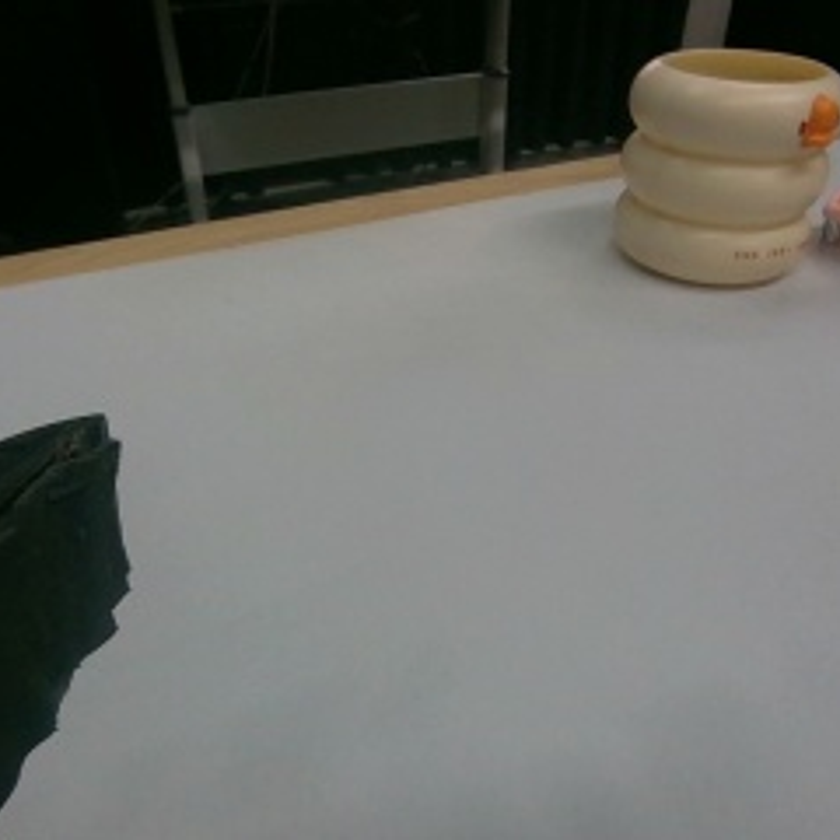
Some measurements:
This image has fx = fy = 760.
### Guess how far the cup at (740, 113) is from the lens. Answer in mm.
340 mm.

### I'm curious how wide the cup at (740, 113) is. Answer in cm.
9.7 cm.

